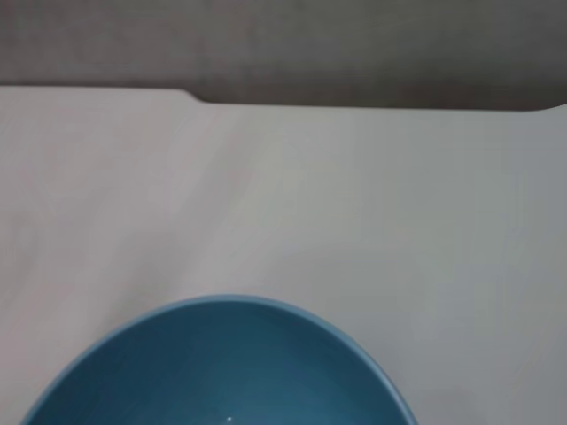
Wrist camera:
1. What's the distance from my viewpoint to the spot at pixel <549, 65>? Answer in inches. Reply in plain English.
From where the picture was taken, the spot at pixel <549, 65> is about 17.3 inches away.
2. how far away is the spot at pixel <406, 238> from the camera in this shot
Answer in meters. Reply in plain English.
The camera sees the spot at pixel <406, 238> at a depth of 0.375 meters.
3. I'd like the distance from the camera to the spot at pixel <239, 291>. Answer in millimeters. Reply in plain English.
In this image, the depth of the spot at pixel <239, 291> is roughly 376 millimeters.
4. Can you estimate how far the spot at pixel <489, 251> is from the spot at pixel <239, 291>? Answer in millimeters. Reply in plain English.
The vector from the spot at pixel <239, 291> to the spot at pixel <489, 251> has a length of 169 millimeters.
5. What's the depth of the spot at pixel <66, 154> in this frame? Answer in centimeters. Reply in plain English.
The spot at pixel <66, 154> sits 57.3 centimeters from the camera.
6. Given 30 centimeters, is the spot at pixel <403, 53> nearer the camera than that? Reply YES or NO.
NO
